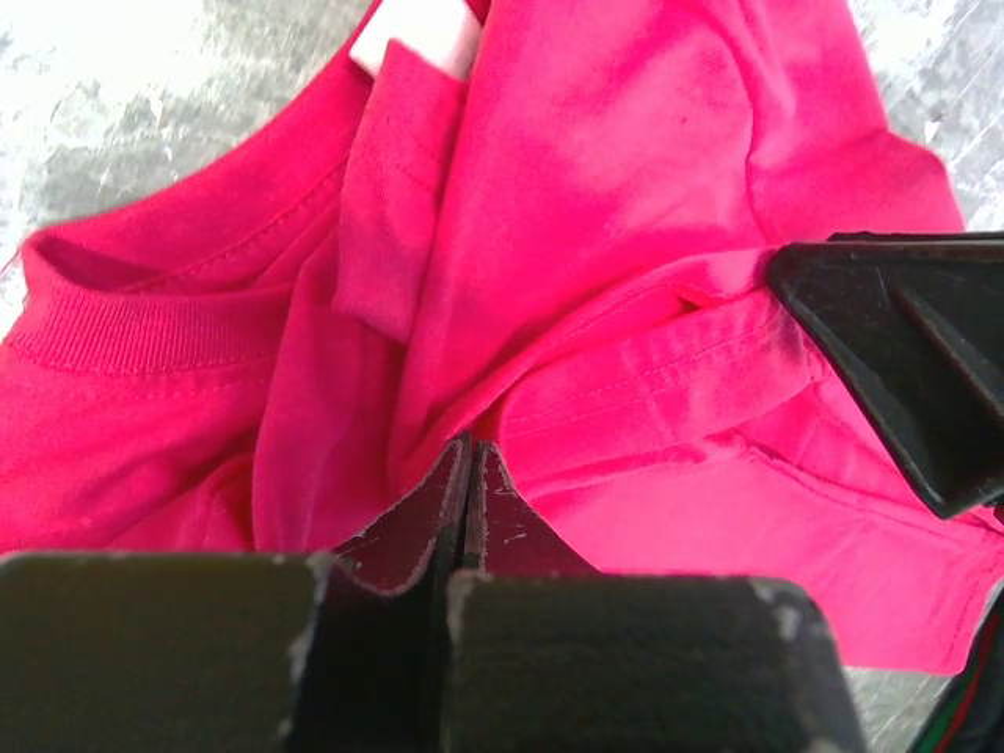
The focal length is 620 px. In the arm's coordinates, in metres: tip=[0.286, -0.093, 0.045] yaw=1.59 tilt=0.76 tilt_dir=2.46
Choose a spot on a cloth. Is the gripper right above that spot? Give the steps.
Cloth: at (518, 254)
Where the gripper would land: (464, 444)
Gap right in the image ~ 0.017 m
Gap up in the image ~ 0.046 m
Image right, in the arm's axes = (cos(yaw), sin(yaw)) = (cos(1.59), sin(1.59)) = (-0.019, 1.000)
Image up, in the arm's axes = (-sin(yaw), cos(yaw)) = (-1.000, -0.019)
Move = gap right * image right + gap up * image up = 0.017 * (-0.019, 1.000) + 0.046 * (-1.000, -0.019) = (-0.046, 0.016) m
Goal = tip + move = (0.286, -0.093) + (-0.046, 0.016) = (0.240, -0.077) m
Distance to move = sqrt((-0.046)**2 + 0.016**2) = 0.049 m
Lined up (within 0.02 m)? 0.049 >= 0.02, so no
